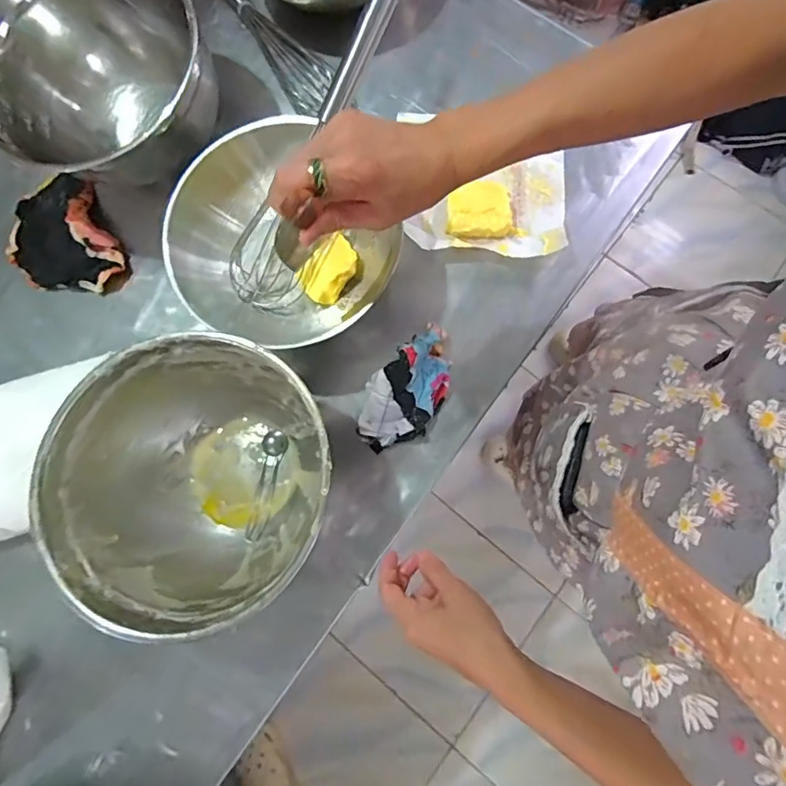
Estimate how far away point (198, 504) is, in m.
0.420
